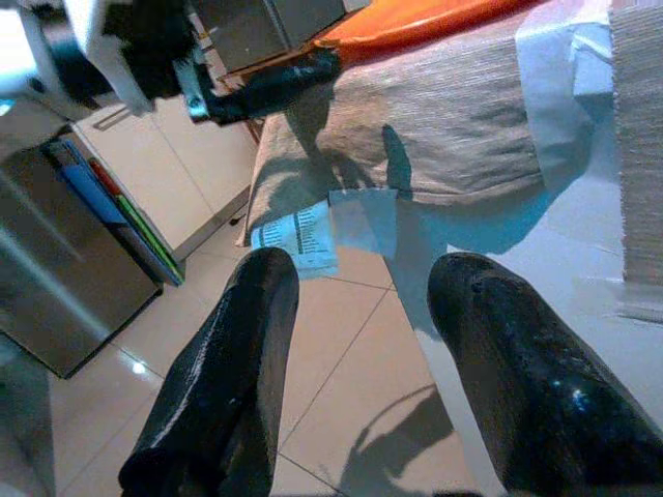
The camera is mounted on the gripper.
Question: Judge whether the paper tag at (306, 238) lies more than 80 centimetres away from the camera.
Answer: no

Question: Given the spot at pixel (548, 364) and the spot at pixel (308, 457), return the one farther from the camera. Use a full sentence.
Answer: Comparing how far the spot at pixel (548, 364) and the spot at pixel (308, 457) are from the camera, the farther is the spot at pixel (308, 457).

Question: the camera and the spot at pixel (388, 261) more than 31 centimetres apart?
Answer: yes

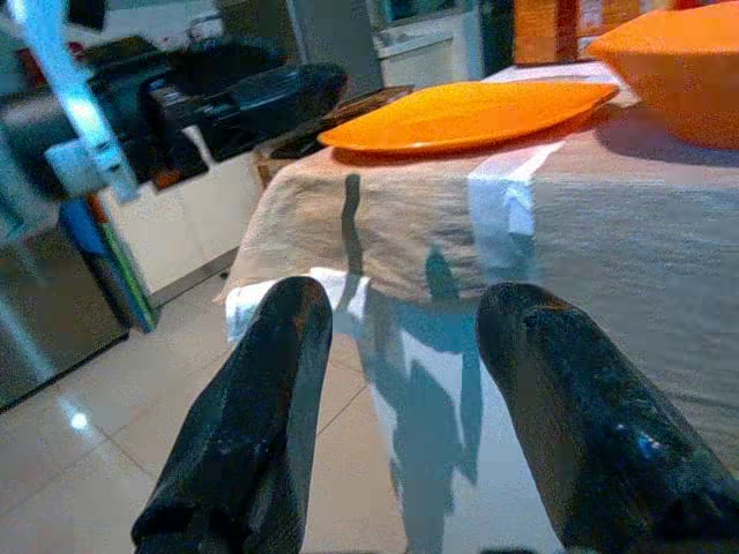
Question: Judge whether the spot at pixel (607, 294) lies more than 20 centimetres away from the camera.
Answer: yes

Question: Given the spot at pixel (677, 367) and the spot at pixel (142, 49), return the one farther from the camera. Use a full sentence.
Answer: Comparing how far the spot at pixel (677, 367) and the spot at pixel (142, 49) are from the camera, the farther is the spot at pixel (677, 367).

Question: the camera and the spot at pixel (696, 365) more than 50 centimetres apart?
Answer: no

